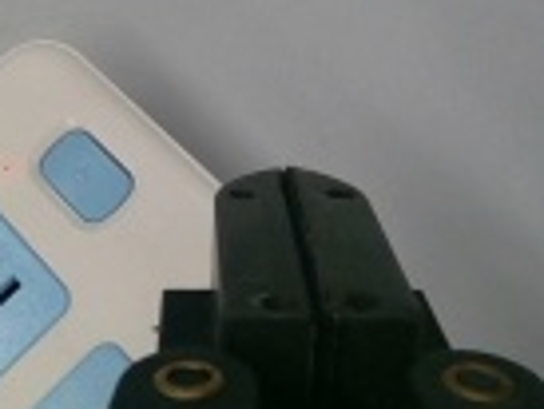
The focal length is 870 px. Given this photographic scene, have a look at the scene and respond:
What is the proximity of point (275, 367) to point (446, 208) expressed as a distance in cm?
10.3

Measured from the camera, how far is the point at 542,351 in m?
0.162

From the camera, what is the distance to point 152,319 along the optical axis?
142 millimetres

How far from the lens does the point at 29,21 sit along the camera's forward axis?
20.1 cm

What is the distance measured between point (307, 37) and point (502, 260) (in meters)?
0.062

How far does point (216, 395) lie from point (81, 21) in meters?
0.149

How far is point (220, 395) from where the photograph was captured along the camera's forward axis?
0.221ft

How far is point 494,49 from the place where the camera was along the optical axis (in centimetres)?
18.2

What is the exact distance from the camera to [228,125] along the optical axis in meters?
0.185

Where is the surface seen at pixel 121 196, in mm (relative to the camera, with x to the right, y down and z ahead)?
(-27, -1, 151)

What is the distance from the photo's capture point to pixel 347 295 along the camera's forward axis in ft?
0.256

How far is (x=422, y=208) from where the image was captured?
17.3 cm

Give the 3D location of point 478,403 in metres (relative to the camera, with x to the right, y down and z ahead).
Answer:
(0.016, 0.015, 0.068)

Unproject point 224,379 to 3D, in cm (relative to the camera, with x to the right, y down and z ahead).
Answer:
(-0.4, 1.4, 7.0)

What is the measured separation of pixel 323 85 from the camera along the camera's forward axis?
185mm

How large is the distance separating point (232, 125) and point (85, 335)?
0.201 ft

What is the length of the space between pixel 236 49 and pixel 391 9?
34 millimetres
